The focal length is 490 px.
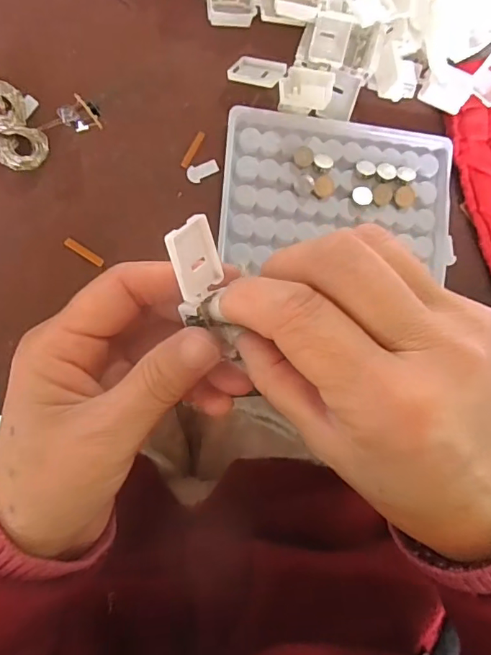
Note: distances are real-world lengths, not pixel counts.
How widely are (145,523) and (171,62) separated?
298 millimetres

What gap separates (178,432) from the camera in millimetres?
415

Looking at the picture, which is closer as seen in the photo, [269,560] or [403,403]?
[403,403]

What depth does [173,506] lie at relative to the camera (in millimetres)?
361

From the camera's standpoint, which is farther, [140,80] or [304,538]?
[304,538]

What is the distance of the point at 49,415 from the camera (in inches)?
6.97

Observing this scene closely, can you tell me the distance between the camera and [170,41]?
26.7cm

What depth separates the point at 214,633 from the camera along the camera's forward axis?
293mm

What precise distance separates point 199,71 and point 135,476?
0.883 ft

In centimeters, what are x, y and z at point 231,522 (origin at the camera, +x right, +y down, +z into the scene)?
(-1.0, 14.2, 35.8)

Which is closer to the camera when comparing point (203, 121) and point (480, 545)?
point (480, 545)

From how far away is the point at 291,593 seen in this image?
308 mm

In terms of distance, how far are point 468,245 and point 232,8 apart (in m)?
0.19

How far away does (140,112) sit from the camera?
263 mm

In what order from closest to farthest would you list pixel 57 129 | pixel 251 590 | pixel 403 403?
pixel 403 403
pixel 57 129
pixel 251 590

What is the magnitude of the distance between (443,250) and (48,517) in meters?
0.24

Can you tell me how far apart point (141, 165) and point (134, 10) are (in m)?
0.08

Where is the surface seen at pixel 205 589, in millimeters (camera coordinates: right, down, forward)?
(-26, 171, 320)

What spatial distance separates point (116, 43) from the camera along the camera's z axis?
264mm

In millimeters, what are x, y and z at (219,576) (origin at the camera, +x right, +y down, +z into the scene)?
(-17, 166, 328)

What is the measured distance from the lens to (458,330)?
0.15 m

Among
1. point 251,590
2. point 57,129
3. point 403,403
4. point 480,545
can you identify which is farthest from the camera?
point 251,590

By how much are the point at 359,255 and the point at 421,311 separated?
0.03 meters
